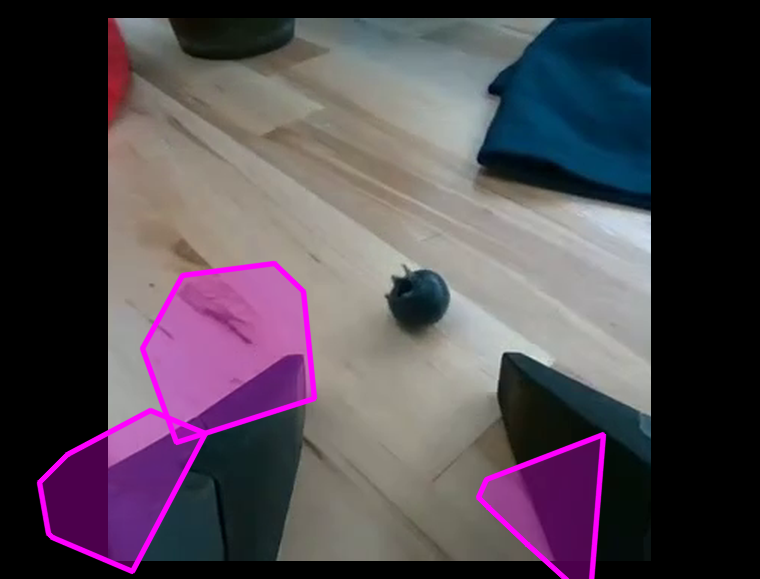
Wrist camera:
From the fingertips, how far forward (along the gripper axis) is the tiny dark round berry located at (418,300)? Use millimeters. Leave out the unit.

14

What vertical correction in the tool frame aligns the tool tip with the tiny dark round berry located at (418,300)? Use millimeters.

up: 12

